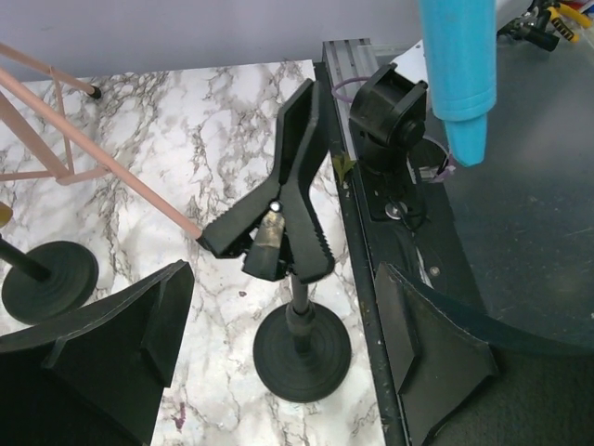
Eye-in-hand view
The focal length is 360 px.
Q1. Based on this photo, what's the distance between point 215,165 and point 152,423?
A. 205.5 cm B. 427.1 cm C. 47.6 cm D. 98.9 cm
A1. C.

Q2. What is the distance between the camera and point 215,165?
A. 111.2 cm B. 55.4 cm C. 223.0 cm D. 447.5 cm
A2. B.

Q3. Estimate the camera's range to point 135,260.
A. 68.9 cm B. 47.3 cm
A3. B.

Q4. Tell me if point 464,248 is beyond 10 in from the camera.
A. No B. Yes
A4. B.

